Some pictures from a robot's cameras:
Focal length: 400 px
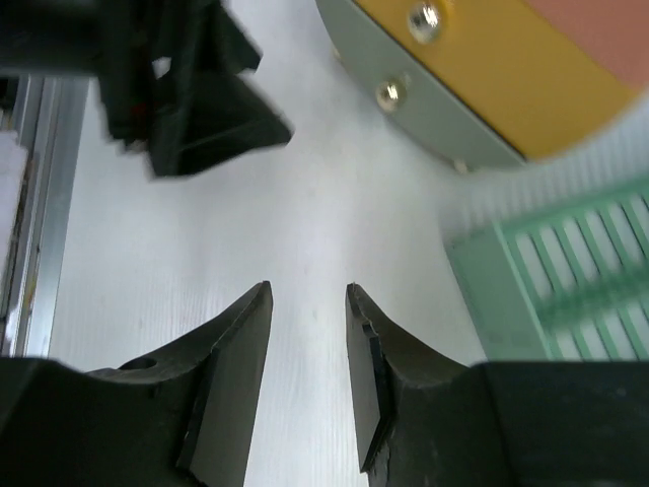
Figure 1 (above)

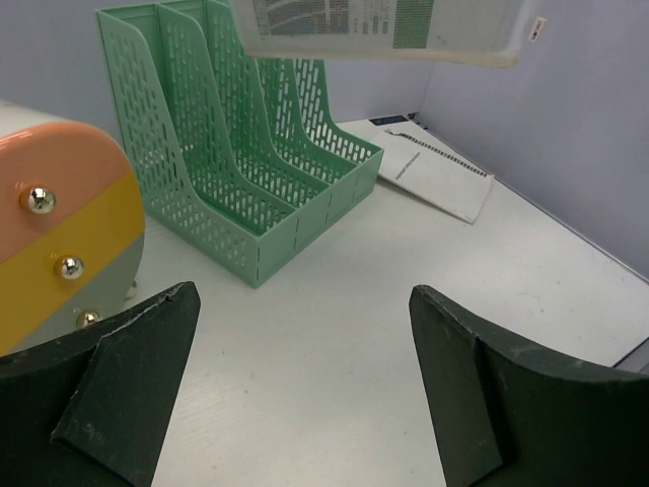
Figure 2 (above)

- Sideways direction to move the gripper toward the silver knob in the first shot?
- right
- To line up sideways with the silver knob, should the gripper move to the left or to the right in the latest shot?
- left
